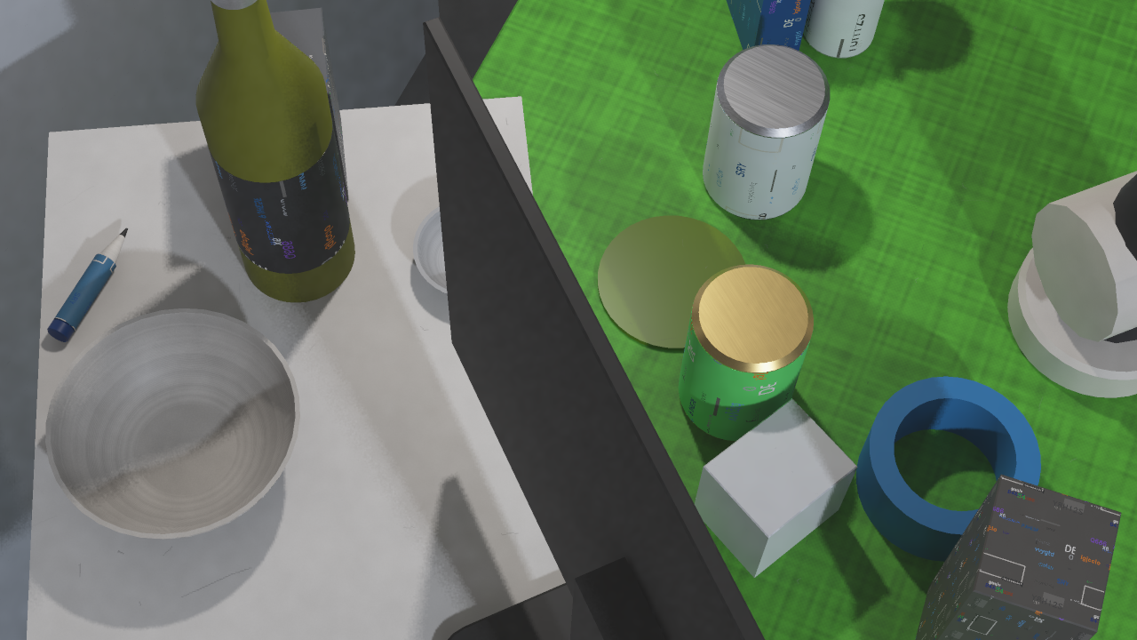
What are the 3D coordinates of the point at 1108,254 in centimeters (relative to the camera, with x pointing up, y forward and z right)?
(3.9, 99.9, 32.1)

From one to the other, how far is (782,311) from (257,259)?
1.119 feet

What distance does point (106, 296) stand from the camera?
3.708 ft

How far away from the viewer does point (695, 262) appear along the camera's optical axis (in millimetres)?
1150

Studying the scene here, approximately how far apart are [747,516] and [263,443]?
31.2cm

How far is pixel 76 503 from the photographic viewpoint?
3.308ft

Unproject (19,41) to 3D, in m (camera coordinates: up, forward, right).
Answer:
(0.216, 1.305, -0.427)

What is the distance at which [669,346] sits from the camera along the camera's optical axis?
1.119 m

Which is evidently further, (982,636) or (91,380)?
(91,380)

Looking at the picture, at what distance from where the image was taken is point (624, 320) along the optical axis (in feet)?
3.700

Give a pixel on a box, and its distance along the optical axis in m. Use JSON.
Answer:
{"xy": [1024, 569], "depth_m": 0.862}

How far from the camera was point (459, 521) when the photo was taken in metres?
1.061

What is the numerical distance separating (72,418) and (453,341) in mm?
249

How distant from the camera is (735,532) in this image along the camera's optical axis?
3.372ft

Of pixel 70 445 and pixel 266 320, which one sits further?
pixel 266 320

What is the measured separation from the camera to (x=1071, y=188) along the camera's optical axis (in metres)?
1.189

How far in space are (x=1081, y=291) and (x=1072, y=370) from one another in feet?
0.234

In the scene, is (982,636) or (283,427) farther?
(283,427)
